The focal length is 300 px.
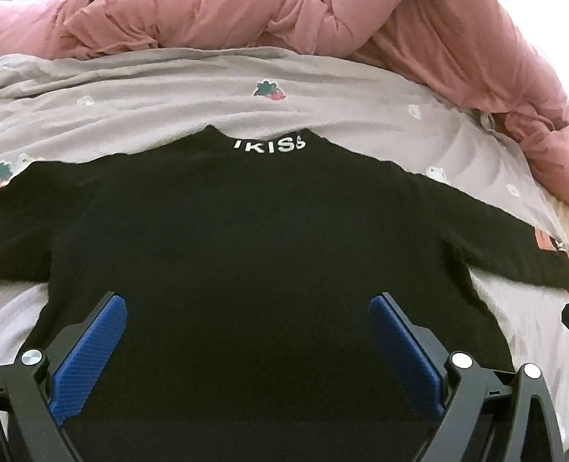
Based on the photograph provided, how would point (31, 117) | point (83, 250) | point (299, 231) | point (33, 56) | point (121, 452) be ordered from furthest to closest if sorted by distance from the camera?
1. point (33, 56)
2. point (31, 117)
3. point (299, 231)
4. point (83, 250)
5. point (121, 452)

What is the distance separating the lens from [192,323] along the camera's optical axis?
7.85 inches

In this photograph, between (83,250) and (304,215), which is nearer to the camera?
(83,250)

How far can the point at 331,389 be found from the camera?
0.613ft

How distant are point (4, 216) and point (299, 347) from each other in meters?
0.318

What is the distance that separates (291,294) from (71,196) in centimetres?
23.7

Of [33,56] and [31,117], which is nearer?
[31,117]

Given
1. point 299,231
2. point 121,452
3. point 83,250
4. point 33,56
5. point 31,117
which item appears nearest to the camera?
point 121,452

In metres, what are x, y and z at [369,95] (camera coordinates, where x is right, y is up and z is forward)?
(0.170, 0.255, 0.514)

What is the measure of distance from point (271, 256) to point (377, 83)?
47.4 centimetres

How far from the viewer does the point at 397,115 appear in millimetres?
492

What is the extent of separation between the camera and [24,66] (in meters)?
0.351

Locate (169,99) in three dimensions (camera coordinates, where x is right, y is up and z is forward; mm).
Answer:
(-171, 202, 398)

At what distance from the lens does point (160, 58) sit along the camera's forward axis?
1.459 feet

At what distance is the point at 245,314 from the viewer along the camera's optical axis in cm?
21.4

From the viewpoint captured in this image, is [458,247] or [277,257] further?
[458,247]

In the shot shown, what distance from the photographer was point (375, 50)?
1.879ft

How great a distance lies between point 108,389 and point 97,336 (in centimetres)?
10.8

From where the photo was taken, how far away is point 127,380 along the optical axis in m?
0.158

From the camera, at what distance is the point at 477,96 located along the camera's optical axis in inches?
20.41

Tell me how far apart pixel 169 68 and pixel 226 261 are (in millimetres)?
414

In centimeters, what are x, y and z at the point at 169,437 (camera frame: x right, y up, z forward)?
(-6.6, -13.1, 14.2)

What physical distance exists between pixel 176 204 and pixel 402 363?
240 millimetres
